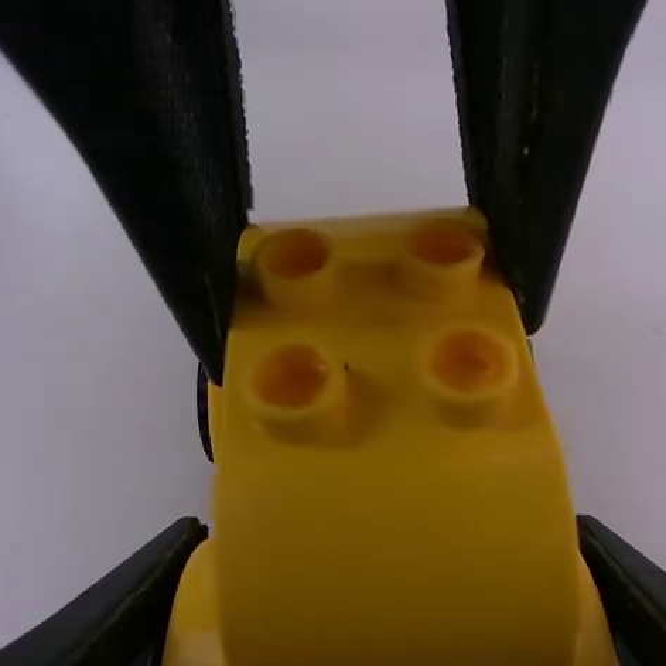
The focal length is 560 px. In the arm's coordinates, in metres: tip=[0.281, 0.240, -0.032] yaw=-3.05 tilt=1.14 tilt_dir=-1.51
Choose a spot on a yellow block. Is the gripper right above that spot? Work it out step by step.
Yellow block: pixel (393, 538)
Where the gripper would land: (388, 549)
Error right in the picture ≈ -0.001 m
Error up in the picture ≈ -0.014 m
Picture right, in the arm's axes = (cos(yaw), sin(yaw)) = (cos(-3.05), sin(-3.05)) = (-0.996, -0.091)
Picture up, in the arm's axes = (-sin(yaw), cos(yaw)) = (0.091, -0.996)
Move = error right * picture right + error up * picture up = -0.001 * (-0.996, -0.091) + (-0.014) * (0.091, -0.996) = (0.000, 0.014) m
Goal = tip + move = (0.281, 0.240) + (0.000, 0.014) = (0.281, 0.254) m
Distance to move = sqrt(0.000^2 + 0.014^2) = 0.014 m
Lined up (within 0.02 m)? 0.014 < 0.02, so yes
